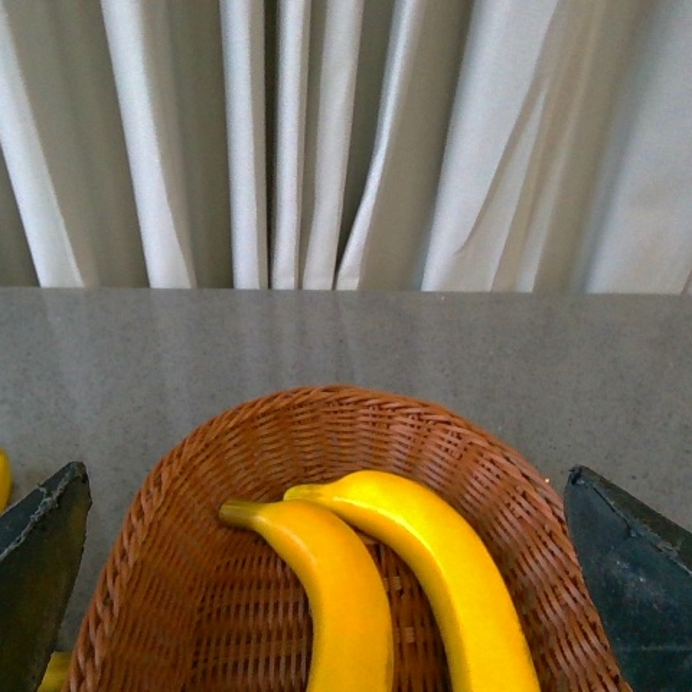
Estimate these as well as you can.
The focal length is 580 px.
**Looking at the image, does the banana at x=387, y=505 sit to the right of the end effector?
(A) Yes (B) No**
(A) Yes

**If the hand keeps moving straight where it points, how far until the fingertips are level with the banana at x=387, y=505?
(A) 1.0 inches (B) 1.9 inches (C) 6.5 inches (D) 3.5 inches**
(C) 6.5 inches

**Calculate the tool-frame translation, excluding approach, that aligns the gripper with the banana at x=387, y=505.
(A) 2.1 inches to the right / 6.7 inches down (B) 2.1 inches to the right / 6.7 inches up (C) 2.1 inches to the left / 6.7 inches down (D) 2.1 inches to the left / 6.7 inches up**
(A) 2.1 inches to the right / 6.7 inches down

